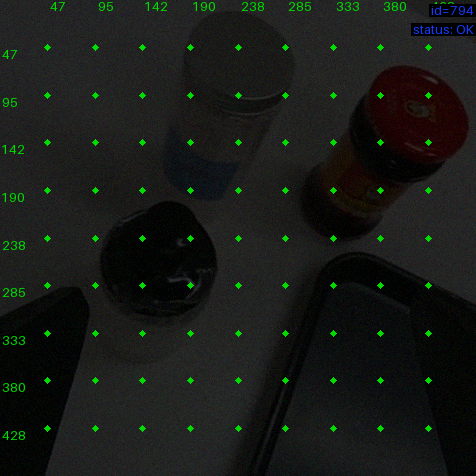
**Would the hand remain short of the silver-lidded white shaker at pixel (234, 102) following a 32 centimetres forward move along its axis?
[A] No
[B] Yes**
[A]

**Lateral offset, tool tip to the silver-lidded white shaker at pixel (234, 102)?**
Left: 1.1 centimetres.

